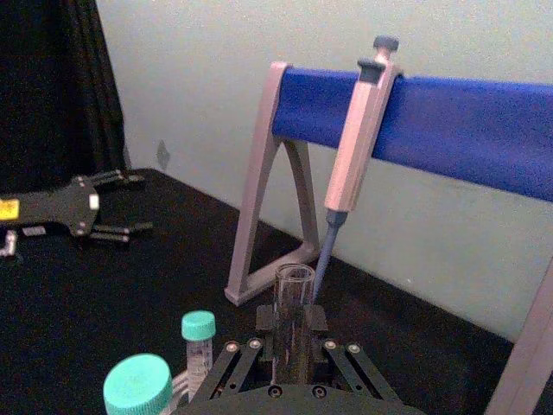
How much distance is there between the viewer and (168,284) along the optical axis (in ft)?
1.48

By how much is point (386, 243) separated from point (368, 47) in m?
0.24

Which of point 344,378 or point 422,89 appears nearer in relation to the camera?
point 344,378

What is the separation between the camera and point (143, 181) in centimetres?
38.8

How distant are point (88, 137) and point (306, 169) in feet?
2.43

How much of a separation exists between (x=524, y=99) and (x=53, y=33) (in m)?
0.97

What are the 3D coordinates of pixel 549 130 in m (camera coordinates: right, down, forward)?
(0.165, -0.047, 0.202)

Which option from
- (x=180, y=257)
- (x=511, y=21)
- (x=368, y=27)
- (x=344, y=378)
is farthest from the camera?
(x=180, y=257)

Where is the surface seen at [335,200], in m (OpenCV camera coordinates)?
(0.050, -0.006, 0.276)

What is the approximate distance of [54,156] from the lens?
881mm

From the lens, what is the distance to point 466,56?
0.32 m

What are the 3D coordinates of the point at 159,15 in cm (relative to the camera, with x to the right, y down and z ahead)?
(-22.2, -37.0, 65.1)

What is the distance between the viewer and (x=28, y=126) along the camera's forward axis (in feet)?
2.69

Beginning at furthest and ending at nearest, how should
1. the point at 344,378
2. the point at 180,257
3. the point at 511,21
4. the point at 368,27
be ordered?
the point at 180,257 > the point at 368,27 > the point at 511,21 > the point at 344,378

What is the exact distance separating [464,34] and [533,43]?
0.06 meters

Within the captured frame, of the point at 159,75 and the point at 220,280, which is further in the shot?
the point at 159,75

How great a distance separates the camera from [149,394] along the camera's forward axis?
0.17 metres

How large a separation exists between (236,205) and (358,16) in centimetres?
39.1

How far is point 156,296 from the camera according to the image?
42.8cm

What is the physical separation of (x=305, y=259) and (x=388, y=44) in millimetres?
310

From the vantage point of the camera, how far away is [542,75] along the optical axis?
0.940 feet

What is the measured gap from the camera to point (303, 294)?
138 mm

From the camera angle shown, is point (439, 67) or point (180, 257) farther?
point (180, 257)
